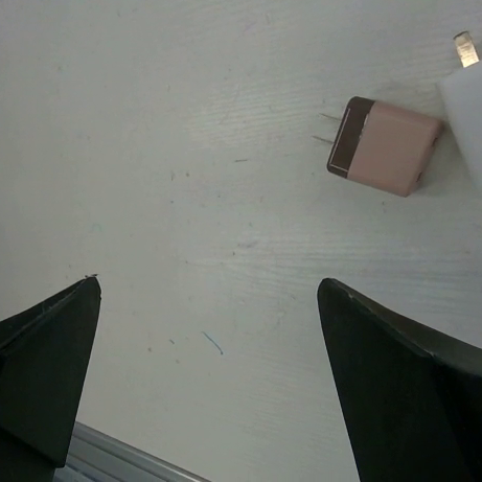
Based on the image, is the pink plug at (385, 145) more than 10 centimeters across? nope
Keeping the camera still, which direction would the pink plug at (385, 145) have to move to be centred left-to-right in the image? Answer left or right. left
